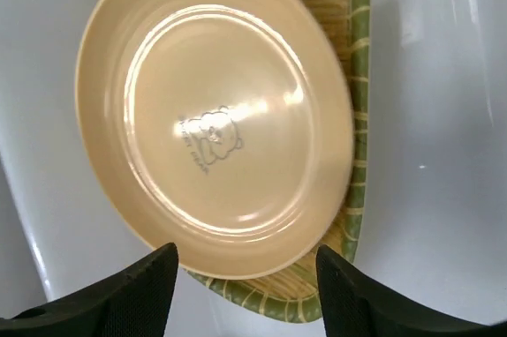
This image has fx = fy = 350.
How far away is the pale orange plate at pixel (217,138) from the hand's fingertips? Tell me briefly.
About 10.7 centimeters straight-line.
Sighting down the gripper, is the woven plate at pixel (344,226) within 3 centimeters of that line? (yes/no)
no
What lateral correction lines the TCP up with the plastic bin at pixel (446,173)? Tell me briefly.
Probably 10.8 centimeters to the right.
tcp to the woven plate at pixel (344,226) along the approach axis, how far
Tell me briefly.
Estimated 3.4 centimeters.
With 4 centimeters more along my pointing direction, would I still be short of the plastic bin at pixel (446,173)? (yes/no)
yes
